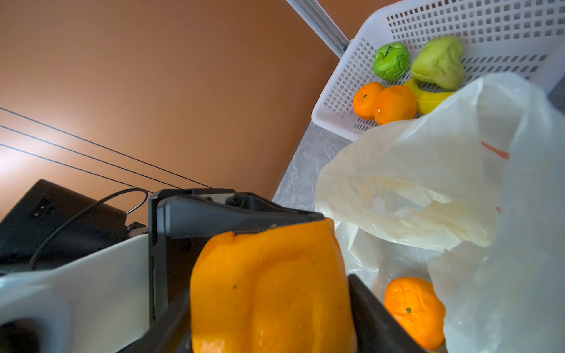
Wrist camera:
Q: What depth would a depth sensor at the camera report for point (x=330, y=237)? [millimeters] Just the number.
A: 81
Q: distance from point (x=211, y=40) to the squashed orange seen at (x=269, y=290)? [millimeters] Just the number.
A: 642
Q: From the camera's point of view, is point (x=190, y=171) or the squashed orange seen at (x=269, y=290) farther away?
A: point (x=190, y=171)
Q: Measure how far point (x=190, y=171) and point (x=271, y=237) are from each other. [millimeters] Just the number.
A: 606
Q: What's the range from the camera to point (x=271, y=237)? [millimeters] Just the number.
A: 77
Q: I want to know how far point (x=106, y=25) is from the camera. [millimeters] Just the number.
A: 460
